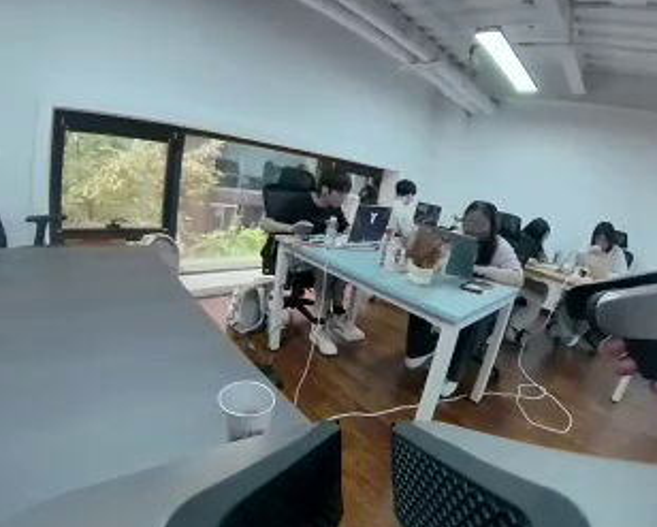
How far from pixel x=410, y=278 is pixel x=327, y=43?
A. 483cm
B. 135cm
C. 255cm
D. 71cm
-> C.
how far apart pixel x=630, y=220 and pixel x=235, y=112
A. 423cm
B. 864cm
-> A.
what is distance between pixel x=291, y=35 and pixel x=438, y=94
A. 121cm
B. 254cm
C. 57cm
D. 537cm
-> B.
